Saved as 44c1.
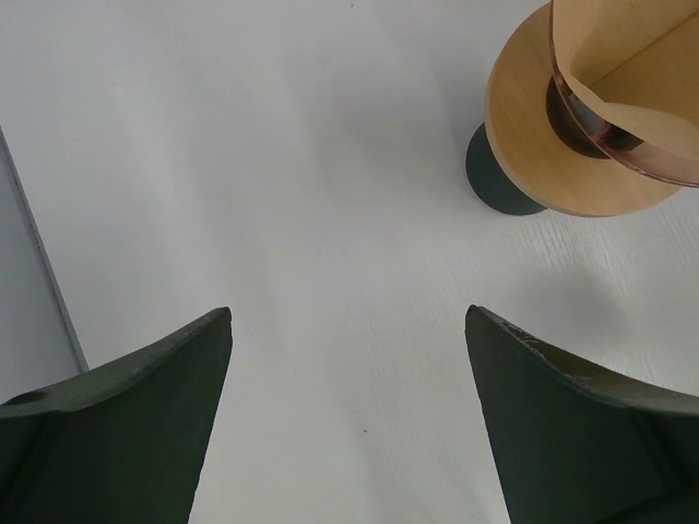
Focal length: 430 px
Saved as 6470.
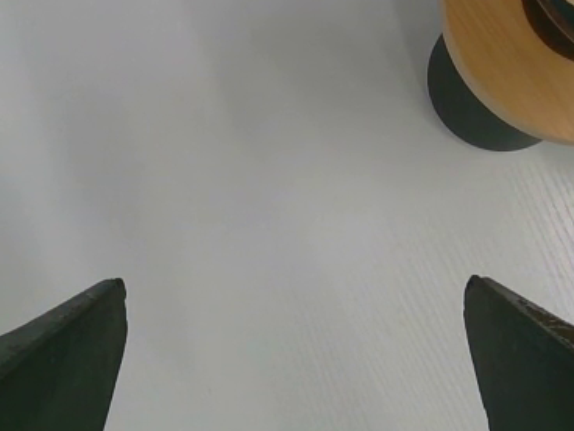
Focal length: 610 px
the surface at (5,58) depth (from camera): 388 mm
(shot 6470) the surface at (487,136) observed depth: 350 mm
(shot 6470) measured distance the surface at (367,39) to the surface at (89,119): 180 mm
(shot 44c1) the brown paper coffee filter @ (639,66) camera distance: 205 mm
